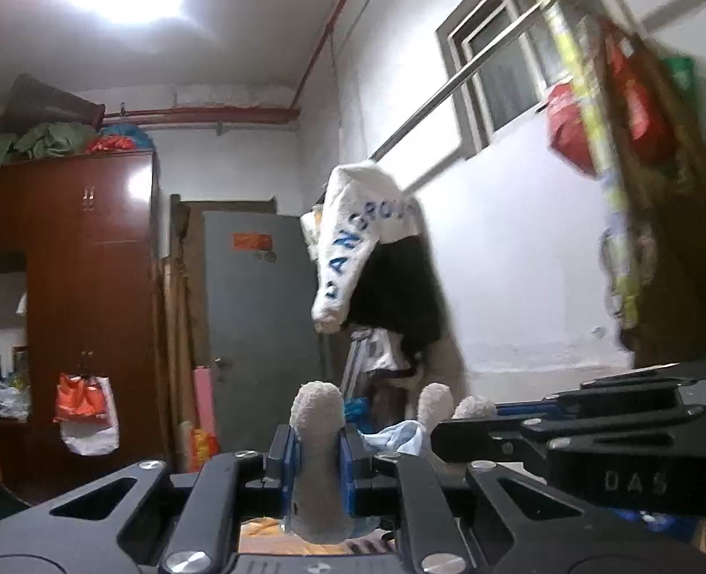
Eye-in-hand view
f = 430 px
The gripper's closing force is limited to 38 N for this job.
<question>What's the distance to the spot at pixel 240,293 from the camera position (m)? Leave out the unit.</question>
<answer>2.7</answer>
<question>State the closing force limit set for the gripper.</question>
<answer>The gripper's closing force limit is 38 N.</answer>
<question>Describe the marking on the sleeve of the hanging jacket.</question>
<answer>The sleeve has large blue capital letters running along it.</answer>
<question>What is the distance between the camera and the grey door at 257,319 (m)? Leave out the unit.</question>
<answer>2.7</answer>
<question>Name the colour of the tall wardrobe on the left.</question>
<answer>Reddish brown</answer>
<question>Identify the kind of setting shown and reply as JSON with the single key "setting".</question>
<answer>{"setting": "cluttered indoor room"}</answer>
